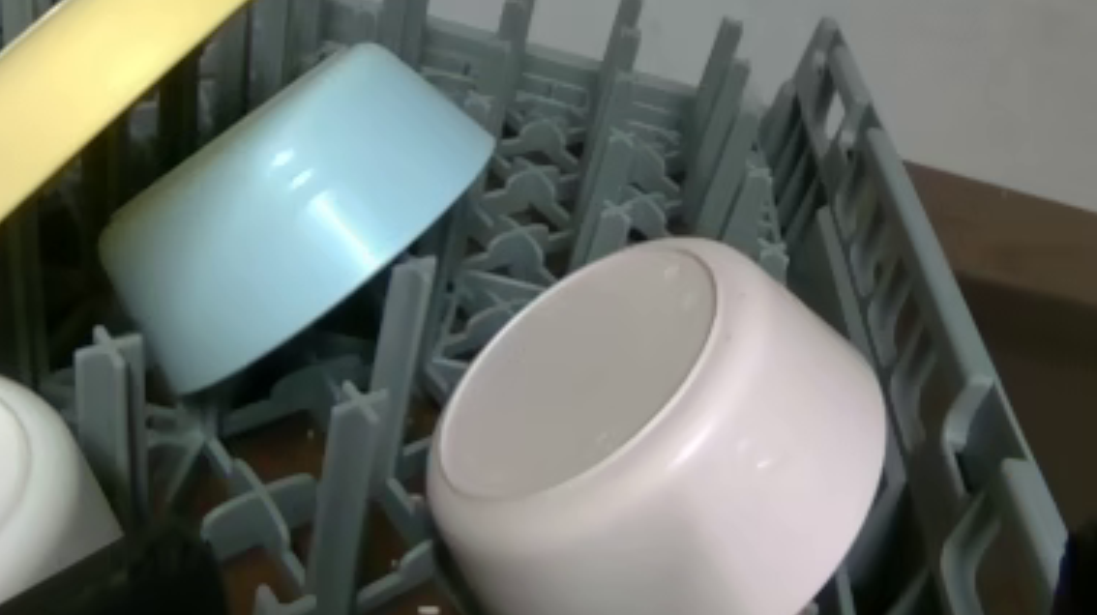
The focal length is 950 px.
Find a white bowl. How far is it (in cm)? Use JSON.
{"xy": [663, 451], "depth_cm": 19.1}
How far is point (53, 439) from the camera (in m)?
0.16
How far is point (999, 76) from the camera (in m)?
0.60
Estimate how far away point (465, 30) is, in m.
0.55
